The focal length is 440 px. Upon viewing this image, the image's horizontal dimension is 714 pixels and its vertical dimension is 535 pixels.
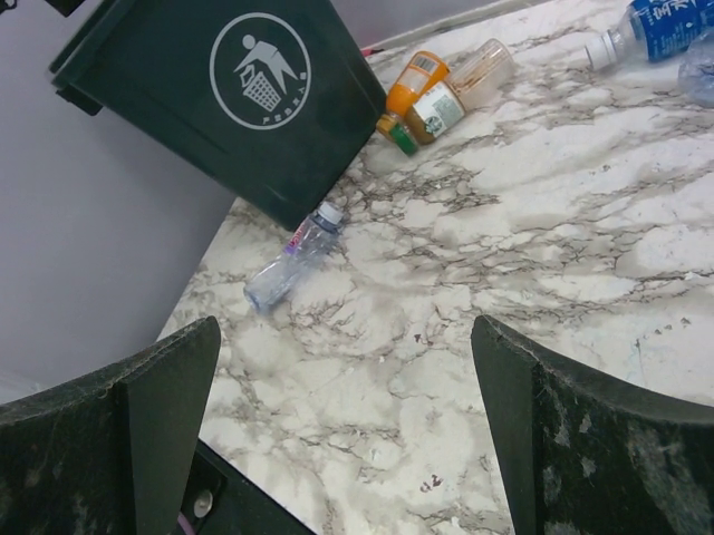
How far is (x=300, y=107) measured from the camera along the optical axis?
573mm

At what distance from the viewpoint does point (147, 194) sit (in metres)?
0.769

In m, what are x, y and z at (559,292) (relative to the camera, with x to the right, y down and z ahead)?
(0.175, 0.019, 0.383)

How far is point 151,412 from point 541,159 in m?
0.460

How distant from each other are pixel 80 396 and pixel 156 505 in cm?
3.9

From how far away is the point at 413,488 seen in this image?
1.234 feet

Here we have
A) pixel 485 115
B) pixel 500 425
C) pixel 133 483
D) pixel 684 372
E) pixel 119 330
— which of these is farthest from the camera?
pixel 119 330

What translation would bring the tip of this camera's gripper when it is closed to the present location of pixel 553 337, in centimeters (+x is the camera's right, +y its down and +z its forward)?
(16.9, 3.7, 21.8)

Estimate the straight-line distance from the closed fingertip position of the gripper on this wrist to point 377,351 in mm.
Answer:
328

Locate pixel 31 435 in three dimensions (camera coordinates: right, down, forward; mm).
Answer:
(-50, 25, 66)

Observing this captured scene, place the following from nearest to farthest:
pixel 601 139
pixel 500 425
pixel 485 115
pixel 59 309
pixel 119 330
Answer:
pixel 500 425
pixel 601 139
pixel 485 115
pixel 59 309
pixel 119 330

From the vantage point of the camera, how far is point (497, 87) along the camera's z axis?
54.8 cm

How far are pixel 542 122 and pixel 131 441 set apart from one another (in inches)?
20.12

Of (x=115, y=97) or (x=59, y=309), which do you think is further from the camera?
(x=59, y=309)

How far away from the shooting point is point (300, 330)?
55.8 cm

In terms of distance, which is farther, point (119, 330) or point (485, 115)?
point (119, 330)

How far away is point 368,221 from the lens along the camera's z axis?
0.581m

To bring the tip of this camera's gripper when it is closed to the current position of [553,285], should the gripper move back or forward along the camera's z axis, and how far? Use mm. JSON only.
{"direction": "forward", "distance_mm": 239}

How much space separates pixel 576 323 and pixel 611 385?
0.305m

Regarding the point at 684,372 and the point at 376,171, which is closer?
the point at 684,372

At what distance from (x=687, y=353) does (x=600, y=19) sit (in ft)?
1.361

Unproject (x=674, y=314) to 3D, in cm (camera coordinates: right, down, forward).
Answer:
(23.4, 3.3, 32.3)

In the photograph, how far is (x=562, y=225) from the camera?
41.1 cm

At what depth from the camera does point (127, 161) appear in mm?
739

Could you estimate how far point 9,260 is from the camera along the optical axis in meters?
0.642

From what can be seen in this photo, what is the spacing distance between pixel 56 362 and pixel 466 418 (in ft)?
2.194

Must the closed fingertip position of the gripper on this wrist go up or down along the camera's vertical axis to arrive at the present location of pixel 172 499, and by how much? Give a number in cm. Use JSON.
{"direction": "down", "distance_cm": 4.1}
